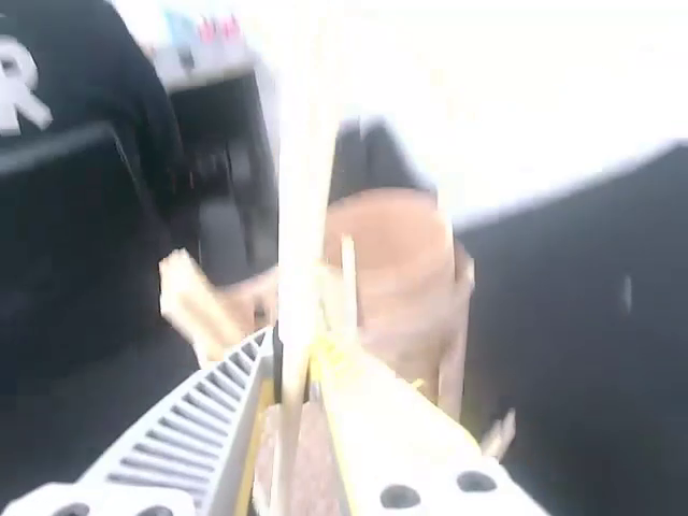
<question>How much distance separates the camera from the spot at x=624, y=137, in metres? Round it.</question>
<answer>0.66 metres</answer>
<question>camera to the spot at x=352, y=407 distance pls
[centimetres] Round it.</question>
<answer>9 centimetres</answer>
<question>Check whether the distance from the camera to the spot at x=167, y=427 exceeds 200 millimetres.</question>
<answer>No</answer>
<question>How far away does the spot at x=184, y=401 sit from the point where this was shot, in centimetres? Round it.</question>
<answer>9 centimetres</answer>
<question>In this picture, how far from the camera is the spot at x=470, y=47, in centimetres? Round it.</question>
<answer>83 centimetres</answer>
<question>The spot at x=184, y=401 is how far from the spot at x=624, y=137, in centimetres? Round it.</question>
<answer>73 centimetres</answer>
